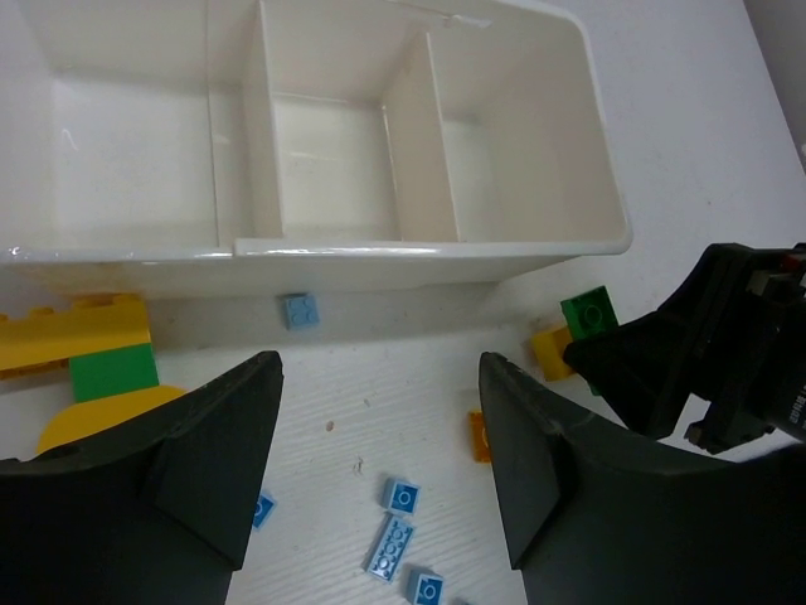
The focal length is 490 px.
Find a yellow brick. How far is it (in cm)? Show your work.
Position in the image: (549, 343)
Edges: (548, 330), (562, 378)
Span in the image = sqrt((562 - 548)^2 + (378 - 330)^2) = 50 px
Actual span: about 3.2 cm
Depth = focal length * actual span / span in the image = 490 * 3.2 / 50 = 31.4 cm
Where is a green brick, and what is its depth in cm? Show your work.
Position in the image: (119, 371)
Edges: (108, 350), (117, 393)
Span in the image = sqrt((117 - 108)^2 + (393 - 350)^2) = 44 px
Actual span: about 1.9 cm
Depth = focal length * actual span / span in the image = 490 * 1.9 / 44 = 21.2 cm
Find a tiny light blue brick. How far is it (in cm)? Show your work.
Position in the image: (300, 305)
Edges: (298, 295), (304, 327)
Span in the image = sqrt((304 - 298)^2 + (327 - 295)^2) = 33 px
Actual span: about 1.8 cm
Depth = focal length * actual span / span in the image = 490 * 1.8 / 33 = 26.7 cm
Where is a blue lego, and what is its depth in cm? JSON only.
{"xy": [398, 532], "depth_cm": 26.7}
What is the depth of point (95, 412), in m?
0.198
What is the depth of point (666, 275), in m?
0.401
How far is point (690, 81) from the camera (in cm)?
47.4
